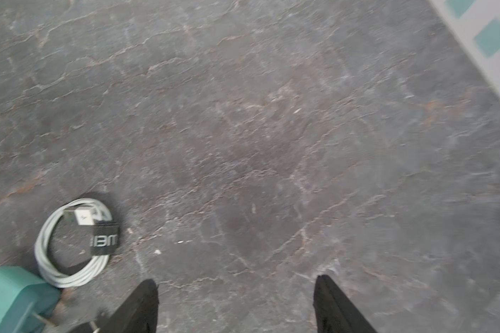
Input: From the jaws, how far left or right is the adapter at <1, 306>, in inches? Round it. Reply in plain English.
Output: Seen from the wrist camera, the adapter at <1, 306> is offset from the fingertips by 6 in to the left.
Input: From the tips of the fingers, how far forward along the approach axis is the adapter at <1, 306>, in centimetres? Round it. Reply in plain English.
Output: The approach-axis offset between the TCP and the adapter at <1, 306> is 4 cm.
